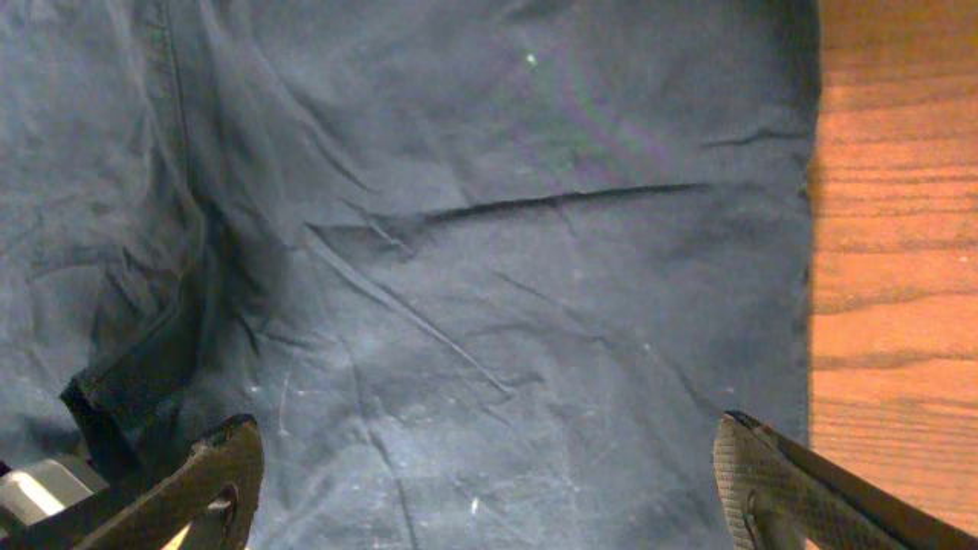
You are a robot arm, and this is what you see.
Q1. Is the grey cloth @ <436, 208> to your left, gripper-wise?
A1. Yes.

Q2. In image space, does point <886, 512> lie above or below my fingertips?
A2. Below.

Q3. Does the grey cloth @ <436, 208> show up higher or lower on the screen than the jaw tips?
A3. Higher.

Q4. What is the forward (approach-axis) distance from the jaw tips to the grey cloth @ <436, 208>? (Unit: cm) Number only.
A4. 14.7

